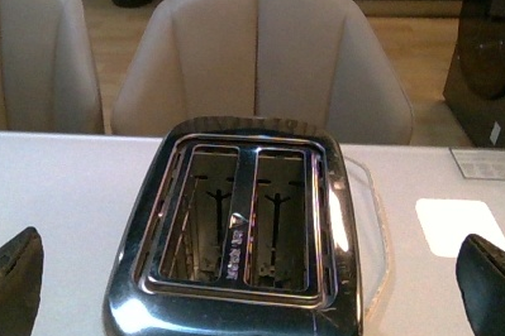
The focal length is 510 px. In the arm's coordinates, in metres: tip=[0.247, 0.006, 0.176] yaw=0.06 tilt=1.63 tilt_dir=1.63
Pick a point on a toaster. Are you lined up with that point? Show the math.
Toaster: pixel (239, 263)
Going straight down, the gripper lands: below the image
Offset right in the image ≈ 0.007 m
Offset up in the image ≈ 0.163 m
Image right, in the arm's axes = (cos(yaw), sin(yaw)) = (cos(0.06), sin(0.06)) = (0.998, 0.060)
Image up, in the arm's axes = (-sin(yaw), cos(yaw)) = (-0.060, 0.998)
Move = offset right × image right + offset up × image up = 0.007 × (0.998, 0.060) + 0.163 × (-0.060, 0.998) = (-0.003, 0.163) m
Target = tip + move = (0.247, 0.006) + (-0.003, 0.163) = (0.244, 0.169) m
Length of the move = √((-0.003)² + 0.163²) = 0.163 m
Lined up (within 0.02 m)? 0.163 ≥ 0.02, so no
